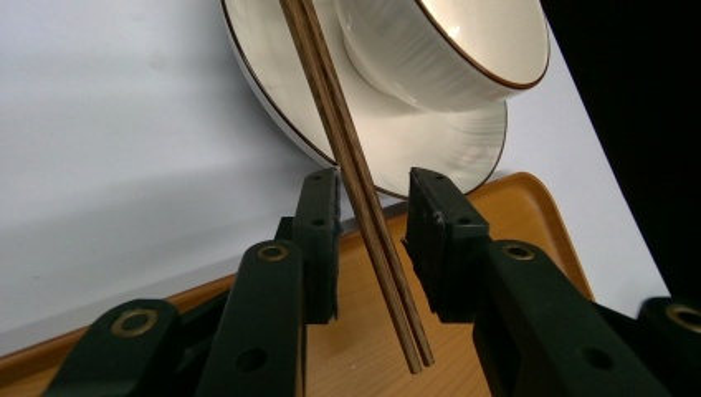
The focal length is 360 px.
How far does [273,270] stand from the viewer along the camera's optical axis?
0.066 metres

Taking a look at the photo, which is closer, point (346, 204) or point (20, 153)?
point (20, 153)

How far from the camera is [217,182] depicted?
0.139 m

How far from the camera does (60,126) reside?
4.48 inches

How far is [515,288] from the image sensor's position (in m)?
0.062

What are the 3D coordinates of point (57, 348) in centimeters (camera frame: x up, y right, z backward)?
(-3.9, -7.6, -9.2)

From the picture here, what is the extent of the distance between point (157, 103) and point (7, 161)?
48mm

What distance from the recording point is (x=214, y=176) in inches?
5.48

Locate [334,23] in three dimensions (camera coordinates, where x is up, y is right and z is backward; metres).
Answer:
(0.091, -0.008, -0.187)

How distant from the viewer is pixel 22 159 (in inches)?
4.17

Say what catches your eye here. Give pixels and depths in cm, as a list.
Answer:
- saucer [447, 153]: 20.7 cm

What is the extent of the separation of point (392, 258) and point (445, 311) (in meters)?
0.038

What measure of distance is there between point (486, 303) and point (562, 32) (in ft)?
1.530

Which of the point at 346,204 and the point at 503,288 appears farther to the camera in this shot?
the point at 346,204

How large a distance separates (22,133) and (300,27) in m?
0.090

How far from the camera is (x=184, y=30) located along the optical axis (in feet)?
0.486

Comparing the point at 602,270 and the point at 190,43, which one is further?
the point at 602,270

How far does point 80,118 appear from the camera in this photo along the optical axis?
0.118 meters
